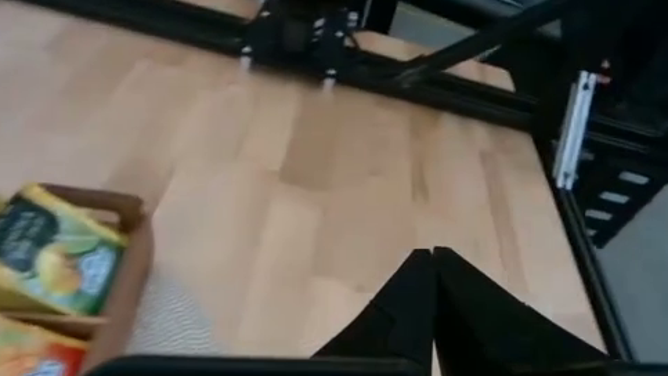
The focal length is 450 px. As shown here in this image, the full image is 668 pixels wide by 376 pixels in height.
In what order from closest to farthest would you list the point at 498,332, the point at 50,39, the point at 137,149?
1. the point at 498,332
2. the point at 137,149
3. the point at 50,39

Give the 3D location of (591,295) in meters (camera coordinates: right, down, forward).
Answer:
(0.267, 0.112, 0.439)

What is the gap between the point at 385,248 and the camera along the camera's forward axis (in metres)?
0.422

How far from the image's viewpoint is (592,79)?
1.805ft

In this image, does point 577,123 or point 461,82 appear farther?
point 461,82

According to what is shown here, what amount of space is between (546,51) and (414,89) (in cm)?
32.0

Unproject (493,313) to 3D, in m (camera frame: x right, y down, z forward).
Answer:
(0.025, 0.020, 0.069)

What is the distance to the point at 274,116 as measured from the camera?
1.726 ft

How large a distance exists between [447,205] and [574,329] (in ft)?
0.577

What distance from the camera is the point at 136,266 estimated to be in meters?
0.307

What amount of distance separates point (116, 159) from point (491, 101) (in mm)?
490

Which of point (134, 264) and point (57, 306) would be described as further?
point (134, 264)

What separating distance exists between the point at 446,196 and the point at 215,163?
247 mm

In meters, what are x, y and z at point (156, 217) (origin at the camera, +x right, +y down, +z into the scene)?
(-0.148, 0.025, 0.393)

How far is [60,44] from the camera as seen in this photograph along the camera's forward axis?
52.8 cm

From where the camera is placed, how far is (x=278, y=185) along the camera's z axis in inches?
17.70

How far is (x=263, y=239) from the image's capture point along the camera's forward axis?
399 mm

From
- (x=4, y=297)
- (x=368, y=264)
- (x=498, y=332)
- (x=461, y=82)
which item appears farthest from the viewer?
(x=461, y=82)

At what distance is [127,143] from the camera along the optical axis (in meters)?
0.446

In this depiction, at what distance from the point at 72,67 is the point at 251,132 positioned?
201mm

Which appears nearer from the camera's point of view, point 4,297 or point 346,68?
point 4,297

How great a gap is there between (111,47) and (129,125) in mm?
144

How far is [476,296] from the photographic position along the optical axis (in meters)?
0.077
